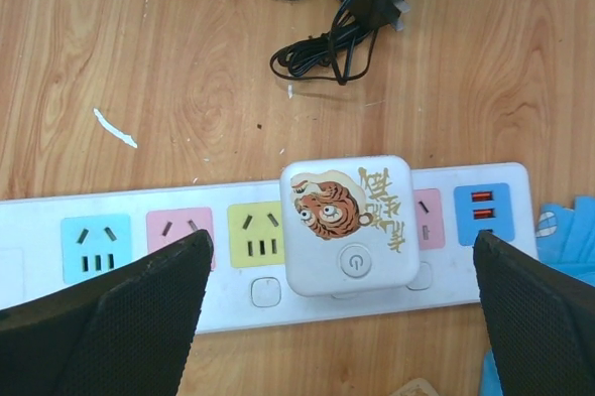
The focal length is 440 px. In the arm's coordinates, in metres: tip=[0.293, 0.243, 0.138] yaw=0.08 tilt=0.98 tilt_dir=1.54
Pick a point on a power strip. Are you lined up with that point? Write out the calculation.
Power strip: at (49, 242)
Spot straight below the gripper: (332, 239)
Gap right in the image ~ -0.138 m
Gap up in the image ~ -0.003 m
Image right, in the arm's axes = (cos(yaw), sin(yaw)) = (cos(0.08), sin(0.08)) = (0.997, 0.080)
Image up, in the arm's axes = (-sin(yaw), cos(yaw)) = (-0.080, 0.997)
Move = gap right * image right + gap up * image up = -0.138 * (0.997, 0.080) + (-0.003) * (-0.080, 0.997) = (-0.137, -0.014) m
Goal = tip + move = (0.293, 0.243) + (-0.137, -0.014) = (0.156, 0.229) m
Length of the move = sqrt((-0.137)**2 + (-0.014)**2) = 0.138 m
Lined up (within 0.02 m)? 0.138 >= 0.02, so no
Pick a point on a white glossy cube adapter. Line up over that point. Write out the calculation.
White glossy cube adapter: at (346, 195)
Spot straight below the gripper: (332, 239)
Gap right in the image ~ 0.006 m
Gap up in the image ~ 0.019 m
Image right, in the arm's axes = (cos(yaw), sin(yaw)) = (cos(0.08), sin(0.08)) = (0.997, 0.080)
Image up, in the arm's axes = (-sin(yaw), cos(yaw)) = (-0.080, 0.997)
Move = gap right * image right + gap up * image up = 0.006 * (0.997, 0.080) + 0.019 * (-0.080, 0.997) = (0.004, 0.019) m
Goal = tip + move = (0.293, 0.243) + (0.004, 0.019) = (0.297, 0.262) m
Length of the move = sqrt(0.004**2 + 0.019**2) = 0.019 m
Lined up already (within 0.02 m)? 0.019 < 0.02, so yes
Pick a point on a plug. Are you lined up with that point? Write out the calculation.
Plug: at (379, 5)
Spot straight below the gripper: (332, 239)
Gap right in the image ~ 0.032 m
Gap up in the image ~ 0.132 m
Image right, in the arm's axes = (cos(yaw), sin(yaw)) = (cos(0.08), sin(0.08)) = (0.997, 0.080)
Image up, in the arm's axes = (-sin(yaw), cos(yaw)) = (-0.080, 0.997)
Move = gap right * image right + gap up * image up = 0.032 * (0.997, 0.080) + 0.132 * (-0.080, 0.997) = (0.021, 0.134) m
Goal = tip + move = (0.293, 0.243) + (0.021, 0.134) = (0.314, 0.377) m
Length of the move = sqrt(0.021**2 + 0.134**2) = 0.136 m
Lined up (within 0.02 m)? 0.136 >= 0.02, so no
